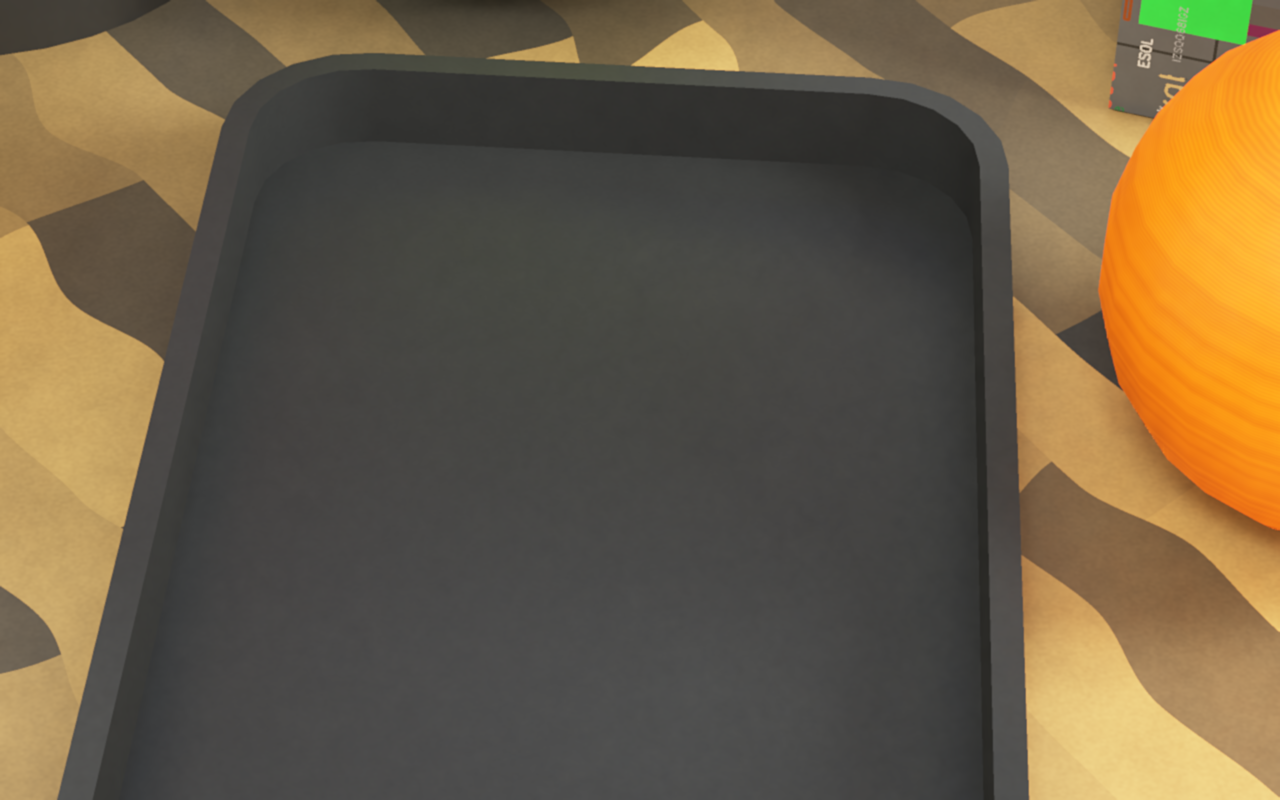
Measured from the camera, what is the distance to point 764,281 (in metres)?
0.523

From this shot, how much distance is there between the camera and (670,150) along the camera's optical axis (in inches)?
21.46

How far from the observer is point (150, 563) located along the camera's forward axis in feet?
1.504

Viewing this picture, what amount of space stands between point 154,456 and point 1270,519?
0.148 m

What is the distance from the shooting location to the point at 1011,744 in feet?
1.429

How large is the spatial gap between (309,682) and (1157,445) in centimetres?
12.7

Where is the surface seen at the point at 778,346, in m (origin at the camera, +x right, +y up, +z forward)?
(0.020, 0.008, 0.512)

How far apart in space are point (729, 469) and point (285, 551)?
63mm

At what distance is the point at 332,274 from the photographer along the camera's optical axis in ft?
1.715

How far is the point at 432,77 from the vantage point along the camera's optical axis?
53.9 centimetres

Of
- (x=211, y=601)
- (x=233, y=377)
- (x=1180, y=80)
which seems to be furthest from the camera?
(x=1180, y=80)

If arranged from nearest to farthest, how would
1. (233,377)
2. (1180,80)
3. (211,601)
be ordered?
(211,601), (233,377), (1180,80)

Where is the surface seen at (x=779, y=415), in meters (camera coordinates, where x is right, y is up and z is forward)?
(0.020, -0.002, 0.501)

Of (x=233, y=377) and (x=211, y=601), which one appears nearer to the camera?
(x=211, y=601)

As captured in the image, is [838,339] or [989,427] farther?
[838,339]

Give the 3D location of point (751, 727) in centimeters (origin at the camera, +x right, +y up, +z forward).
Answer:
(1.4, -4.2, 45.5)

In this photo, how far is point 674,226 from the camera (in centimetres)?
53.3

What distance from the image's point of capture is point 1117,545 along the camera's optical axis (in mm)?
487

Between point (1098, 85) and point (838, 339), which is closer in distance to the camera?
point (838, 339)

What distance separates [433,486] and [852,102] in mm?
96

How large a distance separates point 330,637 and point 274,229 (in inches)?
3.41

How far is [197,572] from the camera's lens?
0.475 meters

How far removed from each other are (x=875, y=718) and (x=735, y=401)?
2.51 inches
